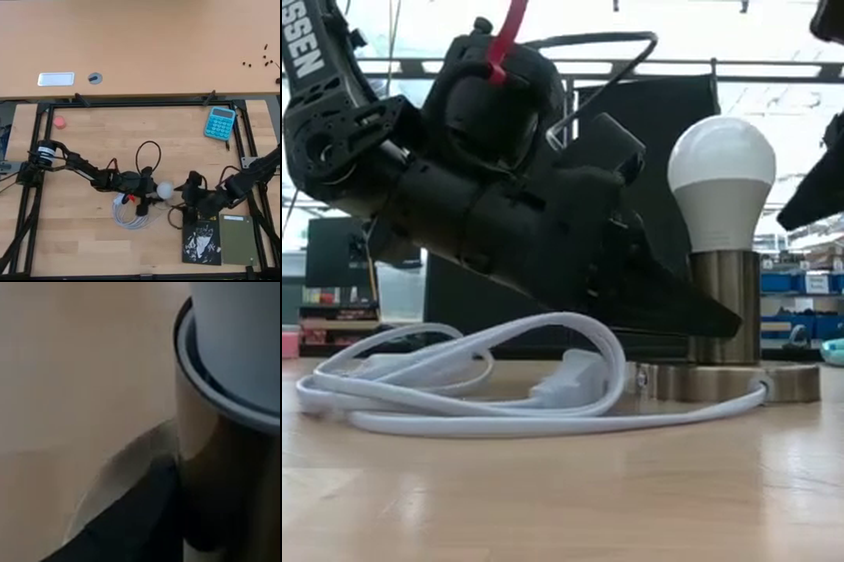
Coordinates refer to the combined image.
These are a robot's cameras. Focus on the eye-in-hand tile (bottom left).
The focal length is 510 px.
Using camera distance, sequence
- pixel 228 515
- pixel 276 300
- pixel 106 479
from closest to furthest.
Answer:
pixel 276 300 < pixel 228 515 < pixel 106 479

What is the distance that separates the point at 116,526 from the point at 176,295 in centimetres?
16.0

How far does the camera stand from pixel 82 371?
7.51 inches

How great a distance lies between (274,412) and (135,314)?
15.4 centimetres

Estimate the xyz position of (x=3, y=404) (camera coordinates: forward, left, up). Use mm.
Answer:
(182, 45, 6)

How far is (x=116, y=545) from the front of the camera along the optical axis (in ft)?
0.23

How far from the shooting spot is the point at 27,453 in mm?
166

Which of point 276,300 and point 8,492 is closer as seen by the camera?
point 276,300

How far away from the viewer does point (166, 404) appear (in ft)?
0.57

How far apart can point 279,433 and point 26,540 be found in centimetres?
9.7

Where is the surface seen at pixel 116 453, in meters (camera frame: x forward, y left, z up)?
(0.160, 0.007, -0.009)

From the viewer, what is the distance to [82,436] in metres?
0.17

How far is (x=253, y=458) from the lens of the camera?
70 millimetres

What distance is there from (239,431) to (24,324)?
0.535 feet

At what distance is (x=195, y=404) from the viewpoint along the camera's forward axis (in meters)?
0.07

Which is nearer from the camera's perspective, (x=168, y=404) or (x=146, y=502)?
(x=146, y=502)

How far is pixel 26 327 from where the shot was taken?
0.21 metres

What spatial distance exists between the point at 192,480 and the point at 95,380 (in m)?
0.10

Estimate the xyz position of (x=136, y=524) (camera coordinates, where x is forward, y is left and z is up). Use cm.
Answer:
(7.7, 0.0, -1.5)

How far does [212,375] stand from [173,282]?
167mm

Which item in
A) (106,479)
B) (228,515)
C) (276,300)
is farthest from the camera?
(106,479)

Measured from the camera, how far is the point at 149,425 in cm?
16.9

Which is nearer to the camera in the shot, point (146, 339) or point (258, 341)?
point (258, 341)
